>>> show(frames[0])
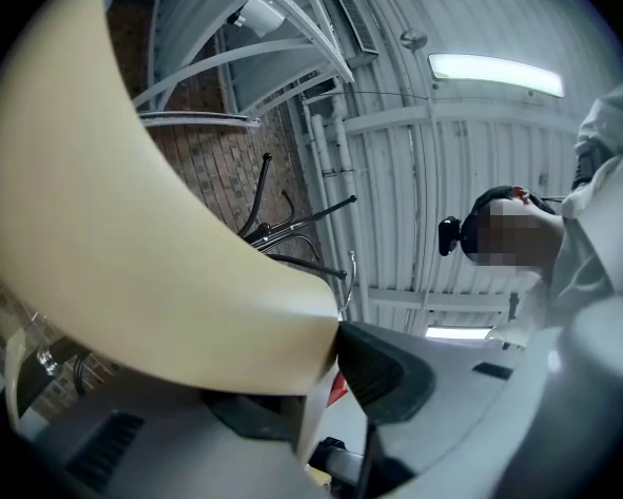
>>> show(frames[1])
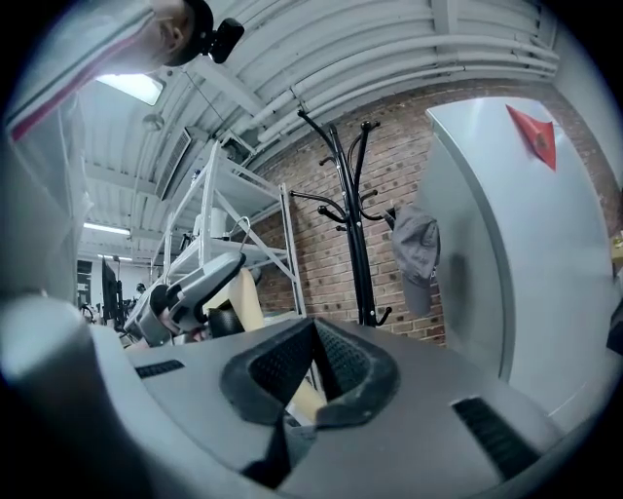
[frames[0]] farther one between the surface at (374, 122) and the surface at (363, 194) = the surface at (363, 194)
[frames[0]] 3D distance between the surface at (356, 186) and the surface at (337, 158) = 0.4 meters
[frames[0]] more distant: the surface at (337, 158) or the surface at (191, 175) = the surface at (337, 158)
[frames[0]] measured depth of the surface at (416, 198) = 1.3 meters
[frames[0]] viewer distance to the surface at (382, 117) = 1.0 meters
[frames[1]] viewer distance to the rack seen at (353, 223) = 0.4 meters
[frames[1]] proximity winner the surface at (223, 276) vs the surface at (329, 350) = the surface at (329, 350)
